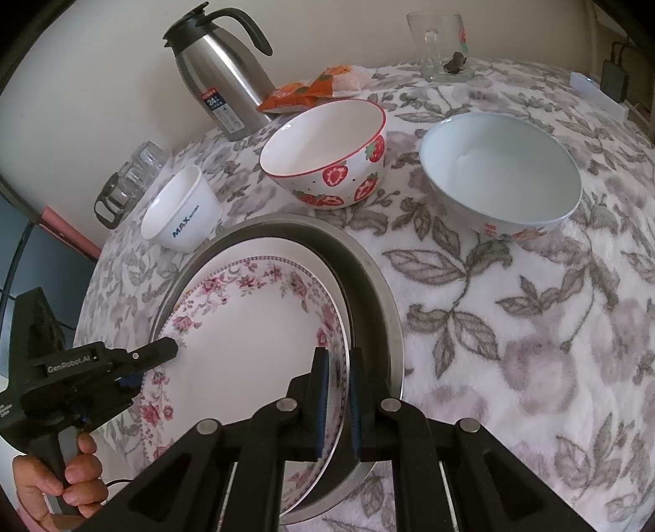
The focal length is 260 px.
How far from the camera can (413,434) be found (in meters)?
0.059

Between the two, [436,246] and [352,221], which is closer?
[436,246]

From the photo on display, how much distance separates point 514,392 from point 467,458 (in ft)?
0.316

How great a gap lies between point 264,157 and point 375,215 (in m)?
0.111

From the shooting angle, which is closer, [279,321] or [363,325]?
[363,325]

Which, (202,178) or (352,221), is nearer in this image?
(352,221)

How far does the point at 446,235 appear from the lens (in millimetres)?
174

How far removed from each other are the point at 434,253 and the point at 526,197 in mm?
89

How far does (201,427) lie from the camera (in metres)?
0.062

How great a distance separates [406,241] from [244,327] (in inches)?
5.39

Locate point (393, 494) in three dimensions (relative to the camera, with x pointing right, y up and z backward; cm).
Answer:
(3.9, -13.5, -10.4)

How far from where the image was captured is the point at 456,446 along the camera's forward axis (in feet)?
0.183

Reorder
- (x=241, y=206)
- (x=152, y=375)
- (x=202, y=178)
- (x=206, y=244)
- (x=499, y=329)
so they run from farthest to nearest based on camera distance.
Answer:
(x=241, y=206) > (x=202, y=178) > (x=206, y=244) > (x=152, y=375) > (x=499, y=329)

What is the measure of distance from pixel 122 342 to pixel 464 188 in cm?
46.7

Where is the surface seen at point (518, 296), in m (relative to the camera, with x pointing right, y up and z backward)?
(0.123, -0.017, -0.133)

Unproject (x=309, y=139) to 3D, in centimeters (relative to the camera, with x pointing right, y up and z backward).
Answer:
(-1.9, 13.2, -24.5)

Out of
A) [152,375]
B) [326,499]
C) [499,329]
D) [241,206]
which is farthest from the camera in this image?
[241,206]

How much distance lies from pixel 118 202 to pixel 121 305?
0.377m

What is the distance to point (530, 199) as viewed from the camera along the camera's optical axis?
0.143 meters

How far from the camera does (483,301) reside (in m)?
0.142

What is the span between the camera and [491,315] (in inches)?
5.35

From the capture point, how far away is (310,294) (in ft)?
0.518

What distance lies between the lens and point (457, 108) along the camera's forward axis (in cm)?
24.0
